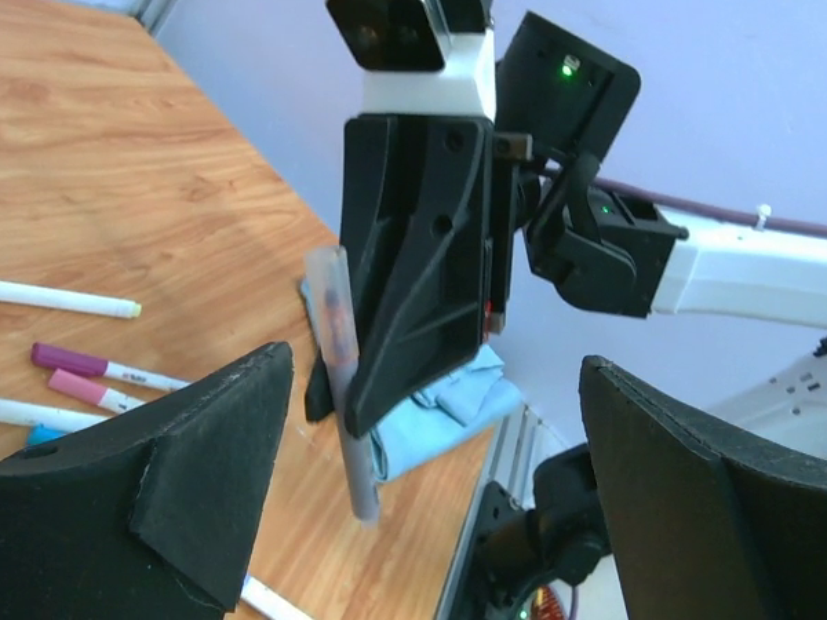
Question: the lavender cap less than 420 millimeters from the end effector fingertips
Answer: Yes.

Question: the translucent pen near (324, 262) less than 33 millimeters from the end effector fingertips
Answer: No.

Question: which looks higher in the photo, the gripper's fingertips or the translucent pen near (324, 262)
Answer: The translucent pen near (324, 262).

